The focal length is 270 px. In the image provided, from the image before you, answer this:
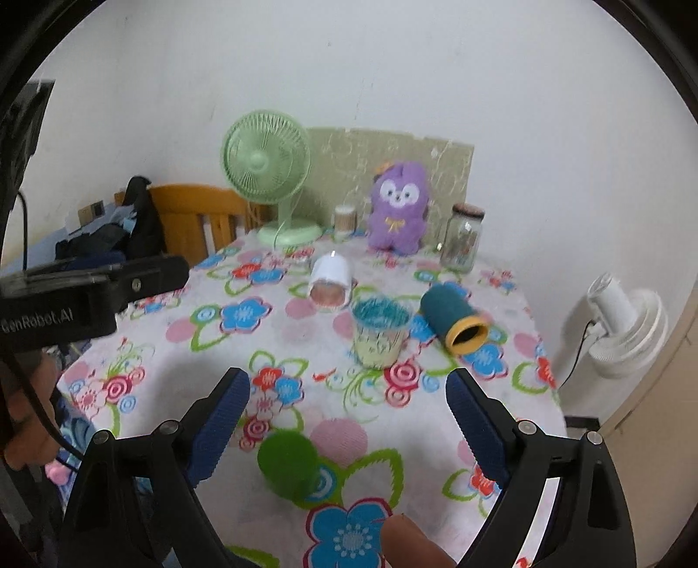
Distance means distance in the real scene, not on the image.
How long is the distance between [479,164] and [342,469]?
675 millimetres

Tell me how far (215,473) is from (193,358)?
172 millimetres

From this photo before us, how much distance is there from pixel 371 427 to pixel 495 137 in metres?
0.667

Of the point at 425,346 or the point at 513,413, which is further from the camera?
the point at 425,346

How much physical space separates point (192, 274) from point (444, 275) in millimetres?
538

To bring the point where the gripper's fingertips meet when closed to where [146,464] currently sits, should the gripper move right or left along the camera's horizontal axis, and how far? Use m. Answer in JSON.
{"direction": "left", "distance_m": 0.061}

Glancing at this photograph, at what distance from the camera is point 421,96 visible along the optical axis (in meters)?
0.499

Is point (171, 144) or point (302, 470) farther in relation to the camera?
point (171, 144)

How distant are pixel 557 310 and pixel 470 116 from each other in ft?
2.027

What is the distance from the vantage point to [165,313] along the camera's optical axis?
0.389 m

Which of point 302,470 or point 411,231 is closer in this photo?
point 302,470

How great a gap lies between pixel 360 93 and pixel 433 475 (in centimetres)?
76.1

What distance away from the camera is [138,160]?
0.804m

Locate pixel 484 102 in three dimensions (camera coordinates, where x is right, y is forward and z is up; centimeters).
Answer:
(33.1, 45.4, 47.2)

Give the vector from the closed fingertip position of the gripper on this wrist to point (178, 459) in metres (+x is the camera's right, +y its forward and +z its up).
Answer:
(-0.049, -0.074, -0.009)

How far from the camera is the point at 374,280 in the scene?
50.9 cm

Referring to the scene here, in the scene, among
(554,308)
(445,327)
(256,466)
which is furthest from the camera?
(554,308)

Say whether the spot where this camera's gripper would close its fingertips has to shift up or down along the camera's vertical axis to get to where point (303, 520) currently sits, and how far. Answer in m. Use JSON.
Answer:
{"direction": "down", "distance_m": 0.152}

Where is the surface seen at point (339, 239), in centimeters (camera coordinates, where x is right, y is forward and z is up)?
(-2.1, 68.1, 15.1)

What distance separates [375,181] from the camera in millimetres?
650

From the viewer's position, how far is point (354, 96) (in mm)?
540

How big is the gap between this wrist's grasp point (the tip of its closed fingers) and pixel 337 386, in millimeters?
185

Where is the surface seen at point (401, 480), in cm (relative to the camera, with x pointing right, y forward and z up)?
(5.0, 20.6, -16.9)

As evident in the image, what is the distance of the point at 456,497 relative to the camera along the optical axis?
0.186 metres

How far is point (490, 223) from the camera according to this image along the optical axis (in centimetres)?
61.1

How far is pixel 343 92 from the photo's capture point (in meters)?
0.541

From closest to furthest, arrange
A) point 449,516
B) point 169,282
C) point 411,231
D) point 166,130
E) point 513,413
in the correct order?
point 169,282, point 449,516, point 513,413, point 411,231, point 166,130
